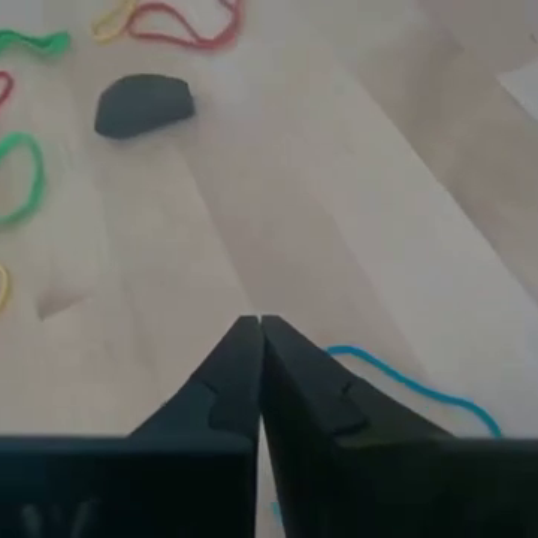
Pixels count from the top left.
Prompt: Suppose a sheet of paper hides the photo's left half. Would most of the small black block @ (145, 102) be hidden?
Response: Yes.

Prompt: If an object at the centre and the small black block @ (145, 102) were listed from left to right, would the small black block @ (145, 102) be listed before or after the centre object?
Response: Before.

